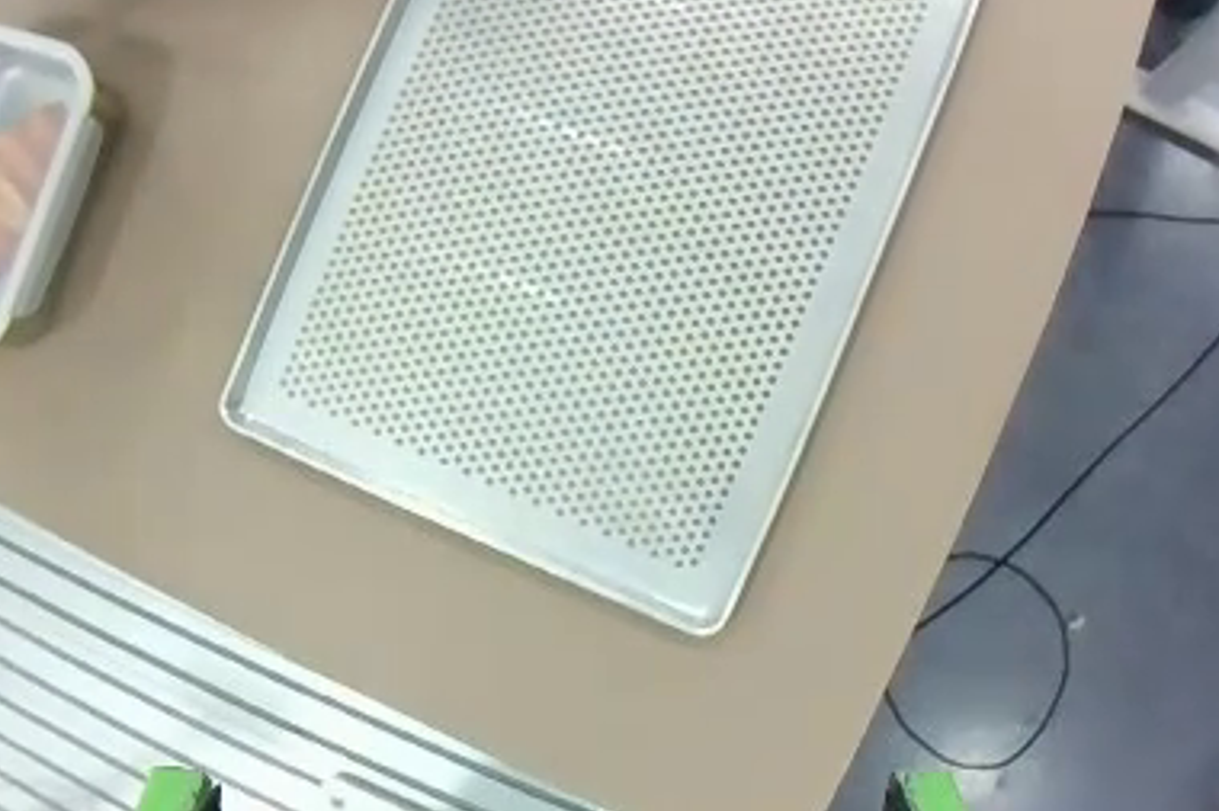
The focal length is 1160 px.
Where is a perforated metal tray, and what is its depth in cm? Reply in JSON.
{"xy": [569, 280], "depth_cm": 62.3}
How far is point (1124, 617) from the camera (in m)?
1.412
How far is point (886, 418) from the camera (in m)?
0.599
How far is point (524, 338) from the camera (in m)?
0.627
